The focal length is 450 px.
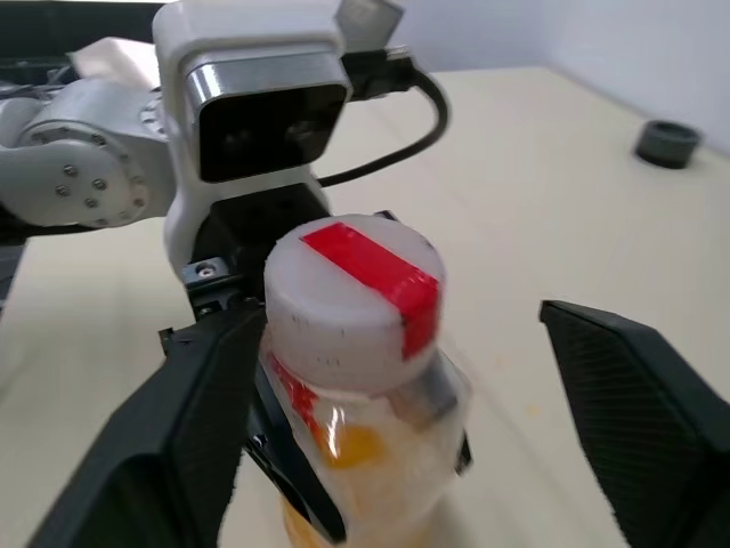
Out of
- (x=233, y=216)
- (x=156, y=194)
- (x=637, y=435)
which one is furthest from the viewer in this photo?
(x=156, y=194)

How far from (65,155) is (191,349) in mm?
165

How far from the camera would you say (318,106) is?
0.411ft

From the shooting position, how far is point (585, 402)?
8.5cm

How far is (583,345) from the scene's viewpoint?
0.284 ft

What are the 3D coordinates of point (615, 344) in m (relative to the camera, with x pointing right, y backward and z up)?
(0.044, -0.076, -0.012)

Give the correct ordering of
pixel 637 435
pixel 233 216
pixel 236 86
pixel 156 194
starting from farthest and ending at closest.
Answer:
pixel 156 194 > pixel 233 216 > pixel 236 86 > pixel 637 435

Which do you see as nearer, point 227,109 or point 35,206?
point 227,109

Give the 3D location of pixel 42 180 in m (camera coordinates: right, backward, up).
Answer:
(-0.139, -0.194, 0.041)

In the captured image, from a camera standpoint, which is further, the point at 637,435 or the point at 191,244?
the point at 191,244

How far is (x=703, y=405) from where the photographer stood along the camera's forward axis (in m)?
0.062

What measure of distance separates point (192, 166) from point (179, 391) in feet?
0.309

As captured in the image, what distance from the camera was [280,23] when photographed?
4.53 inches

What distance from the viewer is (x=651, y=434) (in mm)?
66

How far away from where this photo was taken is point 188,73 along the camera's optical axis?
0.361 ft

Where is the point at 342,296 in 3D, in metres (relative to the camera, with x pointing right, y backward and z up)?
(-0.003, -0.097, -0.005)

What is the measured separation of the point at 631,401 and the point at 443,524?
18.5 centimetres

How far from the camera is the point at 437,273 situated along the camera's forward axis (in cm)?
10.3

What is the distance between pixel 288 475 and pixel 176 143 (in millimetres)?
102

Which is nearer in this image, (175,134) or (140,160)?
(175,134)

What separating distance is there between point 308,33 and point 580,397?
0.357ft

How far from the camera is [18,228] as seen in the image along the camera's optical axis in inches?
8.33

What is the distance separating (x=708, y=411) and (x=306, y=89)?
10.6cm
